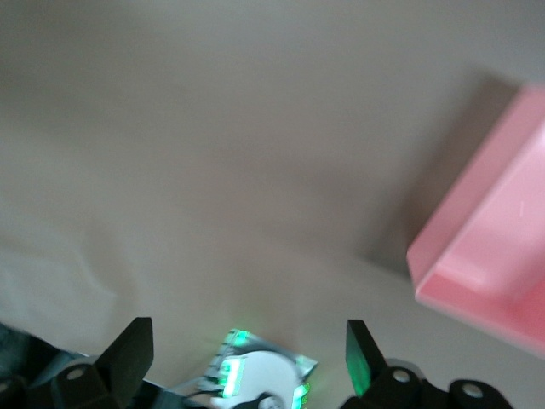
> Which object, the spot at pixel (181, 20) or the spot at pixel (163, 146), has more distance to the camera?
The spot at pixel (163, 146)
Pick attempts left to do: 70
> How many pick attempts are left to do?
There are 70 pick attempts left to do.
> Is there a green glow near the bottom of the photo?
Yes, there is a green glow near the bottom.
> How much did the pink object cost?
I can't tell its price from the photo.
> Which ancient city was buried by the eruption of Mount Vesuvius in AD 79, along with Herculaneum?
Pompeii
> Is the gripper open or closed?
The gripper is open, with a wide gap between its two fingers.
